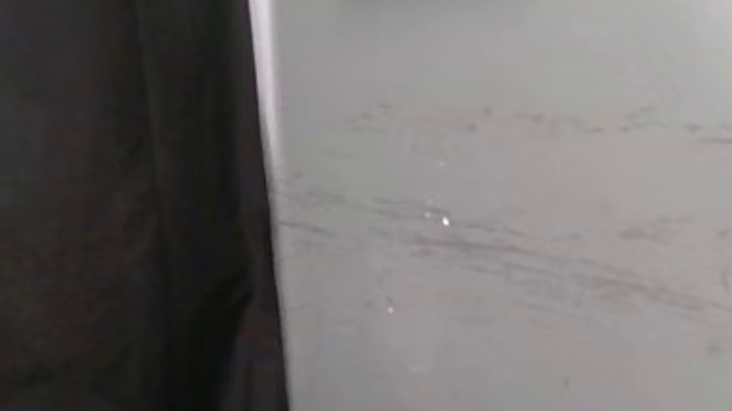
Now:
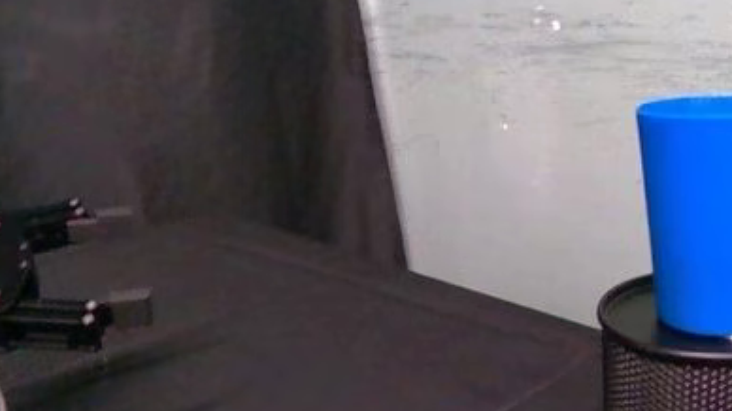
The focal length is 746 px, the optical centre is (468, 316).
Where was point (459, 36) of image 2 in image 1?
[351, 216]
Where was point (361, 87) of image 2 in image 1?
[247, 252]
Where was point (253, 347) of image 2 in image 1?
out of view
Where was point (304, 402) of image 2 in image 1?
out of view
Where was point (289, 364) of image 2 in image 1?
out of view
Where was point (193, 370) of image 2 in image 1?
out of view
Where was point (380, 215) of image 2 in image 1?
[256, 383]
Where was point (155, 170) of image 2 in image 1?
out of view
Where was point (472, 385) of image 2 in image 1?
out of view
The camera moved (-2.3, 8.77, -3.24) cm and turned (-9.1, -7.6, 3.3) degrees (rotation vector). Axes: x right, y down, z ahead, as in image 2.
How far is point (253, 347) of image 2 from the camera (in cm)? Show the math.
Same point in image 1: out of view, so can't triangulate
Estimated depth ≈ 52.9 cm
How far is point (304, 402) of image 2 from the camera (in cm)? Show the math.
Same point in image 1: out of view, so can't triangulate
Estimated depth ≈ 45.0 cm
